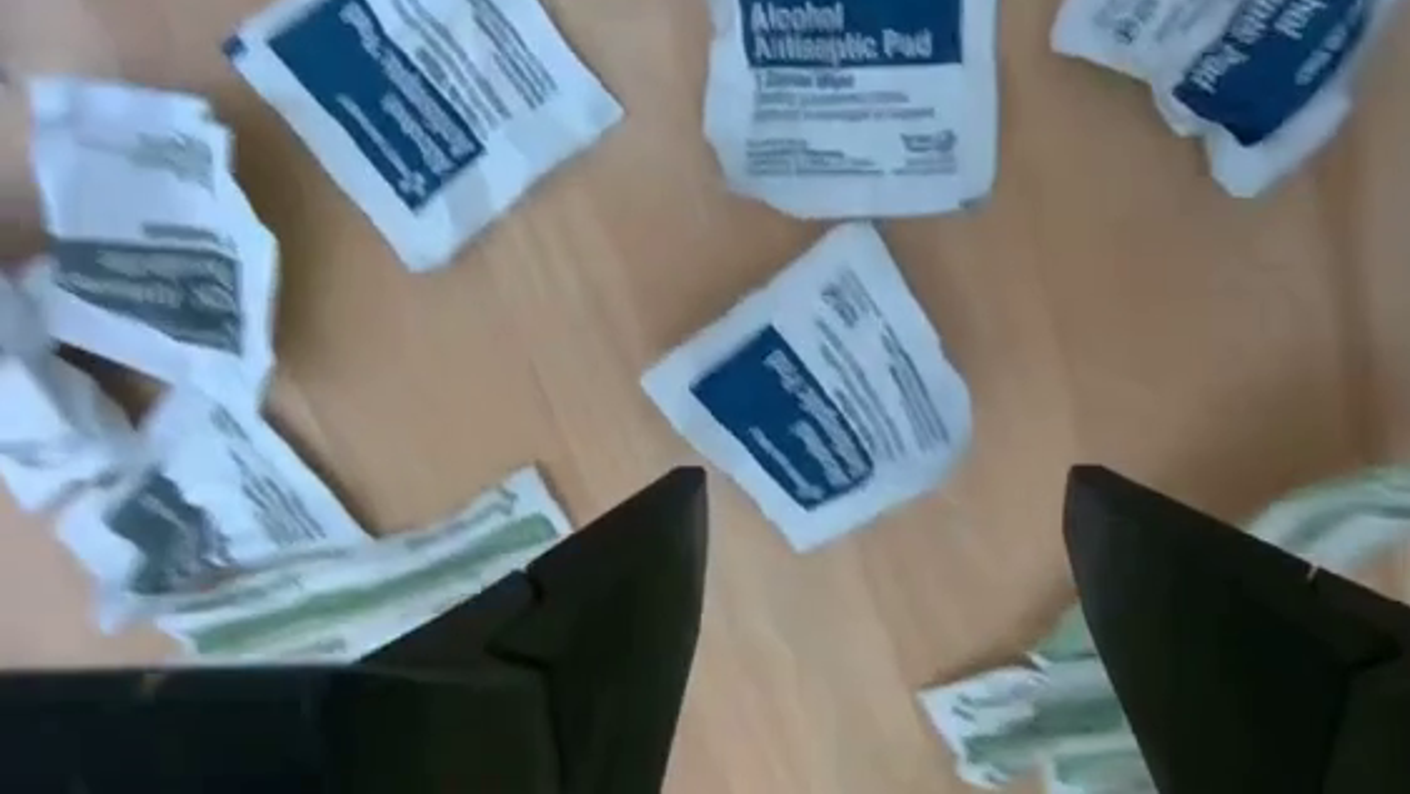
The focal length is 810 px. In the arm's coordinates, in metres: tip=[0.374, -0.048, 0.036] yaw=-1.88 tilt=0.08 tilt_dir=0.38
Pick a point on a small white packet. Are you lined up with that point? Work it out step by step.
Small white packet: at (810, 391)
Spot straight below the gripper: (875, 395)
Error right in the picture ≈ -0.012 m
Error up in the picture ≈ 0.000 m
Picture right, in the arm's axes = (cos(yaw), sin(yaw)) = (cos(-1.88), sin(-1.88)) = (-0.304, -0.953)
Picture up, in the arm's axes = (-sin(yaw), cos(yaw)) = (0.953, -0.304)
Move = error right × picture right + error up × picture up = -0.012 × (-0.304, -0.953) + 0.000 × (0.953, -0.304) = (0.004, 0.011) m
New position = tip + move = (0.374, -0.048) + (0.004, 0.011) = (0.378, -0.037) m
Length of the move = √(0.004² + 0.011²) = 0.012 m
Lined up (within 0.02 m)? 0.012 < 0.02, so yes
